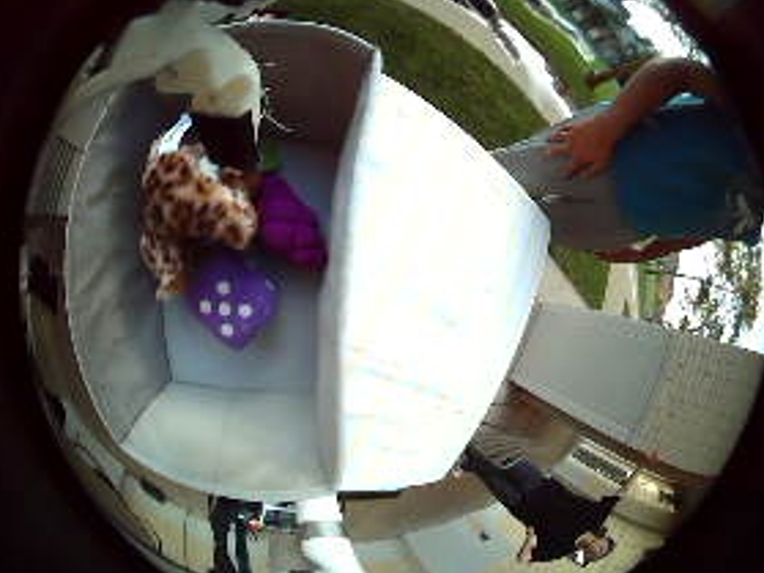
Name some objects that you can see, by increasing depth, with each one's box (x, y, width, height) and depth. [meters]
- purple dice: [186, 249, 91, 102]; 0.150 m
- purple plush toy: [257, 173, 69, 96]; 0.174 m

